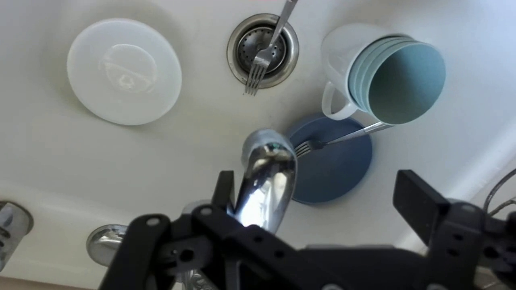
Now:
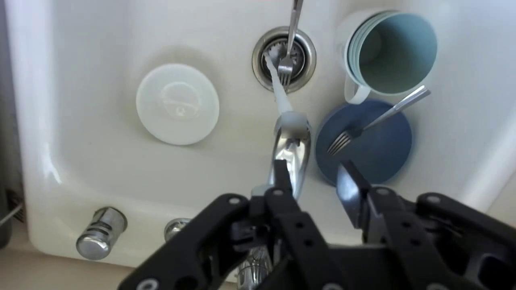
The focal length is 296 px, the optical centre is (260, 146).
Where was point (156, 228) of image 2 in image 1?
[77, 234]
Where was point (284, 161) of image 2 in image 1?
moved
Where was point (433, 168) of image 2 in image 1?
[384, 195]
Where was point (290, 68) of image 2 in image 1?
[267, 62]
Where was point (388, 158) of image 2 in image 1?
[343, 176]
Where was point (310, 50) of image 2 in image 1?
[294, 48]
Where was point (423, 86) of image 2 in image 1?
hidden
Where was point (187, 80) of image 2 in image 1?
[145, 46]
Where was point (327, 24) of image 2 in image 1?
[318, 25]
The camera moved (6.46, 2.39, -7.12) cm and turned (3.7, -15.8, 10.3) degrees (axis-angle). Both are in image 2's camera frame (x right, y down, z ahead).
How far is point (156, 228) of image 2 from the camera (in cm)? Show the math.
Match in image 1: (77, 234)
Lens distortion: small
Without the rotation = (77, 234) rotated by (-3.7, 15.8, -10.3) degrees = (190, 266)
Parallax in y = 266 - 228 = 38 px
Pixels from centre = 266 - 146 = 120 px
Depth = (focal length · move down - pixels from centre · move ahead) / parallax = (296 · 2.39 - 120 · (-7.12)) / 38 = (707.44 - (-854.4)) / 38 = 1561.84 / 38 = 41.1 cm
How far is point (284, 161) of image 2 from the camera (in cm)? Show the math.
Match in image 1: it moved, so can't triangulate
Depth by eye ≈ 16.3 cm
